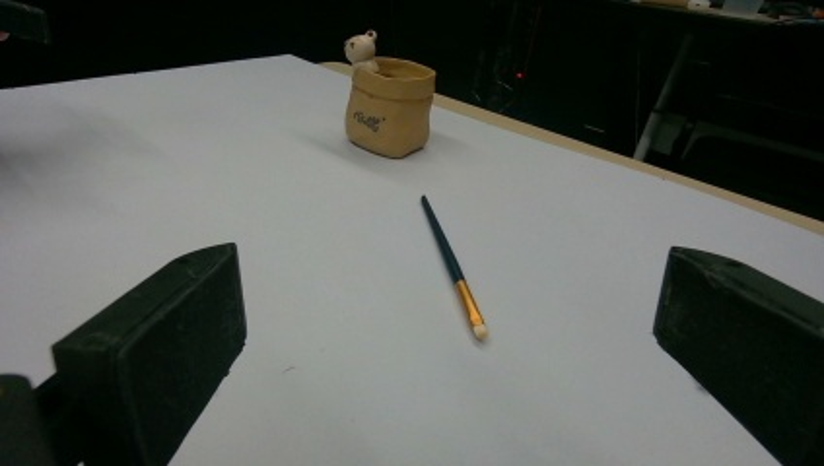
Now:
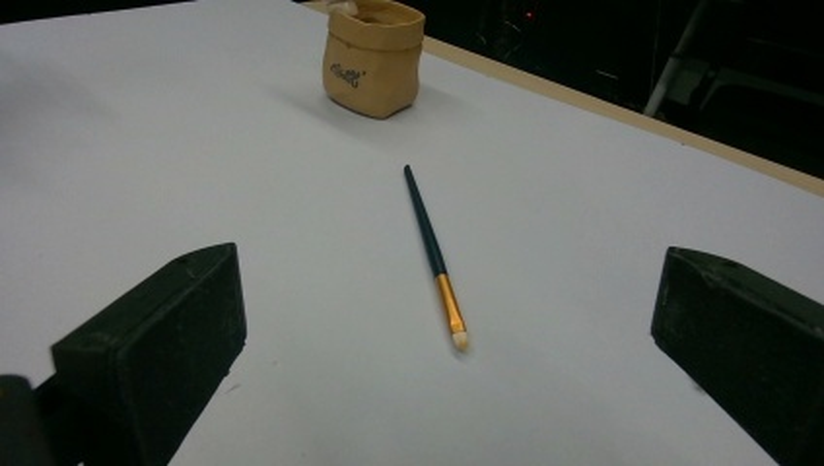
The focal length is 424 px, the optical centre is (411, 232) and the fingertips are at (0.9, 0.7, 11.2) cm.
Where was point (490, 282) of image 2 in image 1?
[502, 287]
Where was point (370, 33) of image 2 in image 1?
[389, 86]
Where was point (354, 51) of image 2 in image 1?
[375, 101]
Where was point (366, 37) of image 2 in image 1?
[386, 89]
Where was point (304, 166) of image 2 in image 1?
[332, 196]
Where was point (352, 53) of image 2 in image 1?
[374, 102]
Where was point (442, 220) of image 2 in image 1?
[457, 238]
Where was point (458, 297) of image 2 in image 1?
[475, 298]
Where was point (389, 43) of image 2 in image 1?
[406, 94]
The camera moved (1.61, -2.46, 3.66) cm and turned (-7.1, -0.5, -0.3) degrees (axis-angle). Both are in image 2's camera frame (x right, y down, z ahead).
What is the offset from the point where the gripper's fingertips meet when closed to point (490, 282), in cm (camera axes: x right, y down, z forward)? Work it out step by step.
In image 1: (502, 287)
Lens distortion: small
Corrected for the turn = (502, 287) rotated by (7.1, 0.5, 0.3) degrees = (505, 235)
Parallax in y = 235 − 282 = -47 px
Pixels from centre = 235 − 232 = 3 px
Depth = (focal length × move down − pixels from centre × move ahead) / parallax = (424 × (-2.46) − 3 × 3.66) / (-47) = (-1043.04 − 10.98) / (-47) = -1054.02 / (-47) = 22.4 cm
Right of the camera = (x − centre x) × depth / focal length = (490 − 411) × 22.4 / 424 = 4.2 cm
Down from the camera = (y − centre y) × depth / focal length = (282 − 232) × 22.4 / 424 = 2.6 cm
From the fingertips = (right, down, depth) − fingertips = (4.2, 2.6, 22.4) − (0.9, 0.7, 11.2) = (3.3, 1.9, 11.2) cm
Between the fingers? no
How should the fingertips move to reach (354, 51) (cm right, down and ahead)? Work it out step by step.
In image 1: (375, 101)
Lens distortion: small
Corrected for the turn = (375, 101) rotated by (7.1, 0.5, 0.3) degrees = (378, 41)
Parallax in x = 378 − 354 = 24 px
Pixels from centre = 378 − 411 = -33 px
Depth = (focal length × move right − pixels from centre × move ahead) / parallax = (424 × 1.61 − (-33) × 3.66) / 24 = (682.64 − (-120.78)) / 24 = 803.42 / 24 = 33.5 cm
Right of the camera = (x − centre x) × depth / focal length = (354 − 411) × 33.5 / 424 = -4.5 cm
Down from the camera = (y − centre y) × depth / focal length = (51 − 232) × 33.5 / 424 = -14.3 cm
From the fingertips = (right, down, depth) − fingertips = (-4.5, -14.3, 33.5) − (0.9, 0.7, 11.2) = (-5.4, -15.0, 22.3) cm
Between the fingers? no
